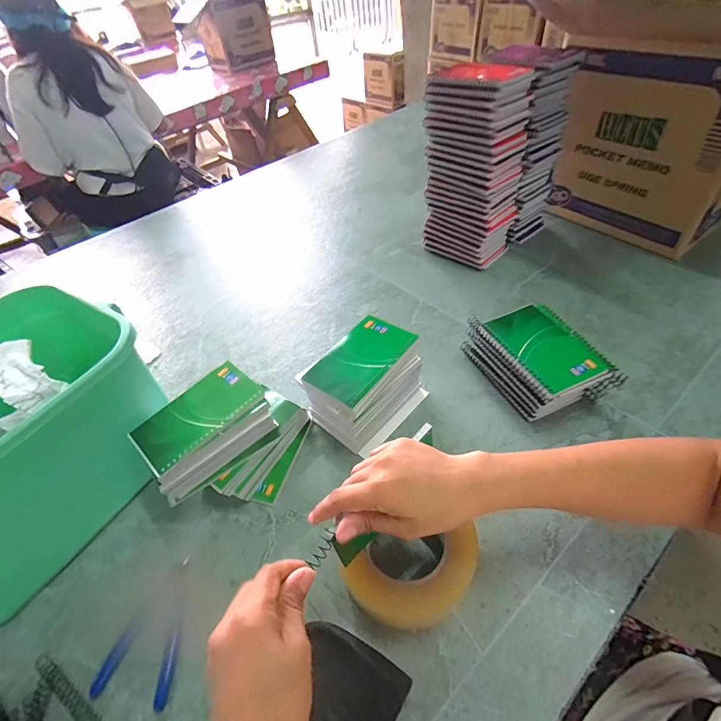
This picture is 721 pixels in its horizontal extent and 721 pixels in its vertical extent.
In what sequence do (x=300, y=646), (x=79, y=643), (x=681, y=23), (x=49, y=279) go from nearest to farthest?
(x=300, y=646)
(x=79, y=643)
(x=681, y=23)
(x=49, y=279)

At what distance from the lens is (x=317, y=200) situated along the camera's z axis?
1.022 m

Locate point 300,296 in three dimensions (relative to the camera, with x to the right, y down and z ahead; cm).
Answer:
(-11.2, -11.9, 73.1)

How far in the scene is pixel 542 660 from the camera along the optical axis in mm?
344

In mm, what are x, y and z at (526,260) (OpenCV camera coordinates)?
(307, -186, 730)

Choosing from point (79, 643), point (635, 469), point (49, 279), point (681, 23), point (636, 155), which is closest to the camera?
point (635, 469)

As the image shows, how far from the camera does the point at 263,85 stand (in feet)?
7.054

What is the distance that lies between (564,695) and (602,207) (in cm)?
75.6

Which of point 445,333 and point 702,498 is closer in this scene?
point 702,498

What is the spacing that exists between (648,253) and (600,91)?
28.0 cm

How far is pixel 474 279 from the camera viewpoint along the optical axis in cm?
69.6

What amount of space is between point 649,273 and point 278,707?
778 mm

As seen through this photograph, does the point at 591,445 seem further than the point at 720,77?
No

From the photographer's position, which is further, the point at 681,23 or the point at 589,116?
the point at 589,116

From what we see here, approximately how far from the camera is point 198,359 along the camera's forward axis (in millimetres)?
657

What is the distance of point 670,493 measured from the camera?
307 mm

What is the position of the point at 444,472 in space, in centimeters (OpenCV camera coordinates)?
(6.3, 8.4, 29.7)

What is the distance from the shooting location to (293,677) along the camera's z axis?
0.753 ft

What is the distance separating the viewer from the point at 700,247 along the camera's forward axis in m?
0.760

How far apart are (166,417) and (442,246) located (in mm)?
560

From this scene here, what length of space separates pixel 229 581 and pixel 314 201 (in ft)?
2.931

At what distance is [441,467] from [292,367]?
35.7 centimetres

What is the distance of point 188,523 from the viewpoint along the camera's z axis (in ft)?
1.495
